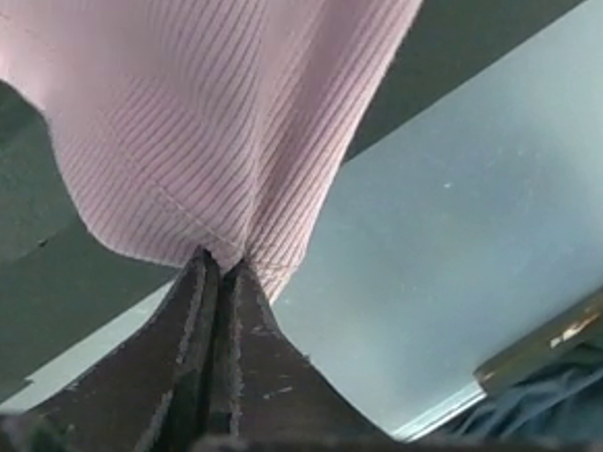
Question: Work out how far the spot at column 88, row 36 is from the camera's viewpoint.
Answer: Looks like 14.7 centimetres.

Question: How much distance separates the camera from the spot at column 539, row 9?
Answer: Roughly 23.8 centimetres.

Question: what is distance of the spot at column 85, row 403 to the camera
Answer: Estimated at 8.3 centimetres.

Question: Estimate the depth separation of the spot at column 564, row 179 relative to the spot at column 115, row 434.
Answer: It's 28.7 centimetres deeper.

